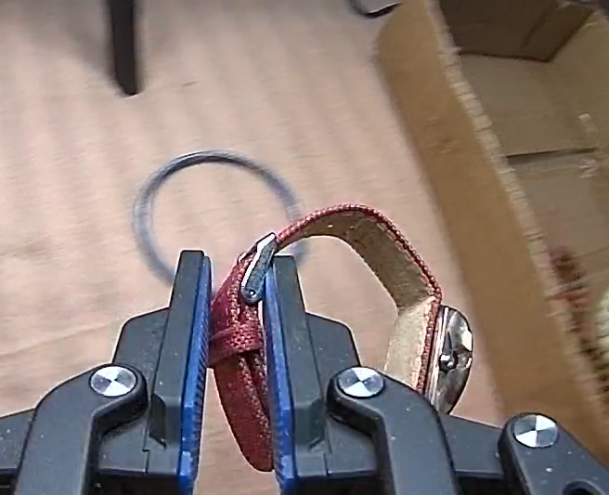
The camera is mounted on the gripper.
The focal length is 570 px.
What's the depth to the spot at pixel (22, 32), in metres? Around 0.242 m.
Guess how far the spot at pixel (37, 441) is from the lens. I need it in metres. 0.068 m.
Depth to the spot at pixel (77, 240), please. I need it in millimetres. 214 mm, roughly.
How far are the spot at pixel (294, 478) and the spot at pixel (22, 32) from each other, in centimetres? ~25.5 cm
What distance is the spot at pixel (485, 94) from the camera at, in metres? Somewhere near 0.330 m.
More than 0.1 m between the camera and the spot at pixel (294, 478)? Nope.
